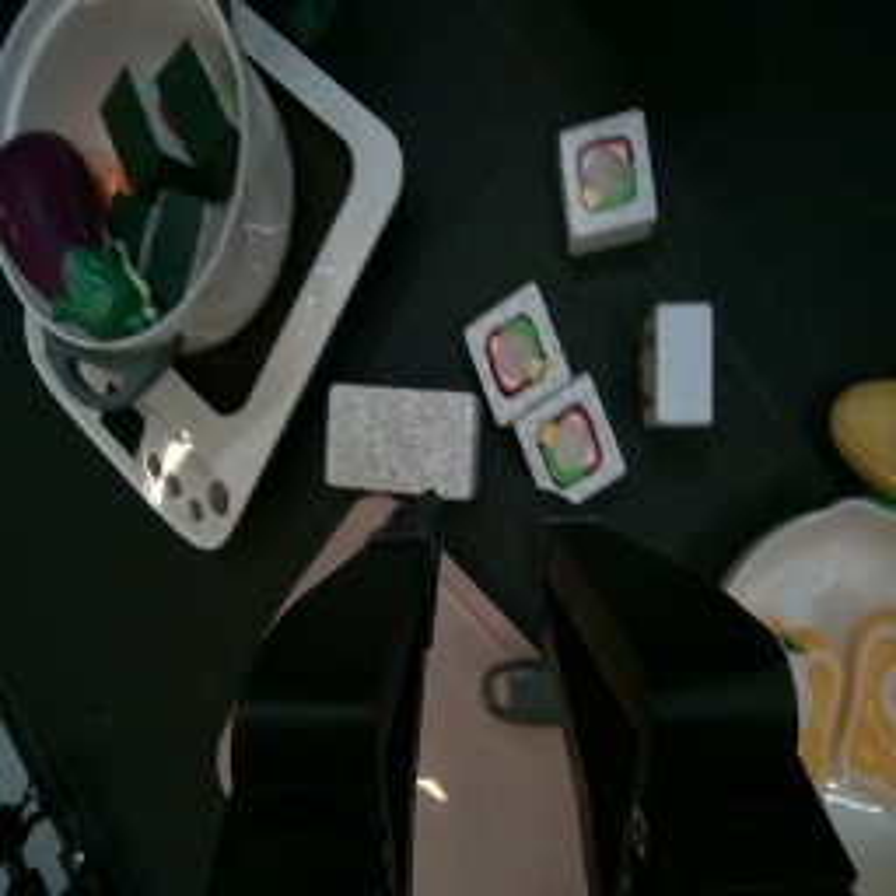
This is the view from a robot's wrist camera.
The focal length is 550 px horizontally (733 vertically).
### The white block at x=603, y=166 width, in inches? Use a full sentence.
The true width of the white block at x=603, y=166 is 1.5 in.

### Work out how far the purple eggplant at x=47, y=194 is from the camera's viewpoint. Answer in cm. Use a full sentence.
Looking through the camera, the purple eggplant at x=47, y=194 is about 20.4 cm away.

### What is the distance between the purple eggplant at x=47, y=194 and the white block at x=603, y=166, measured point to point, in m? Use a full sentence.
The vector from the purple eggplant at x=47, y=194 to the white block at x=603, y=166 has a length of 0.223 m.

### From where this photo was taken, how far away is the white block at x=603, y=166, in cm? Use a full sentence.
The white block at x=603, y=166 lies at roughly 24.1 cm from the camera.

